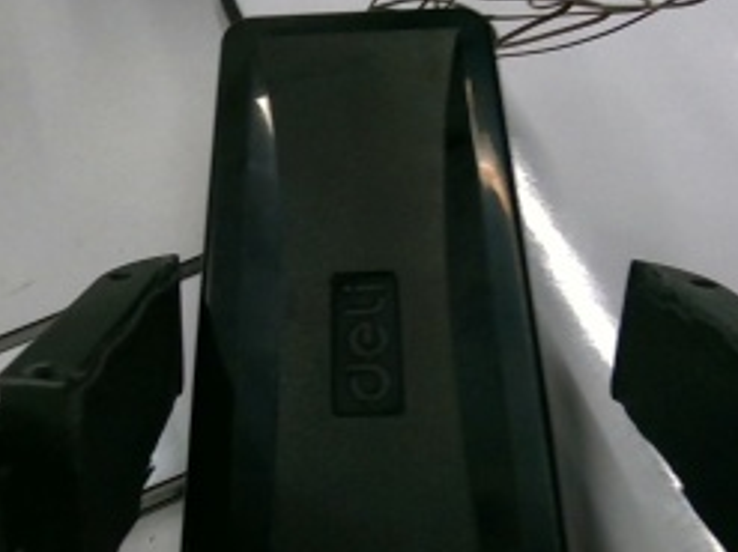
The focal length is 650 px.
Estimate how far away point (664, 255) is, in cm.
12.7
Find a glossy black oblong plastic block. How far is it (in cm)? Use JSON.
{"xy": [374, 496], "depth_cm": 8.4}
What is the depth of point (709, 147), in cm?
13.6
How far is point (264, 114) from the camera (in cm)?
10.9
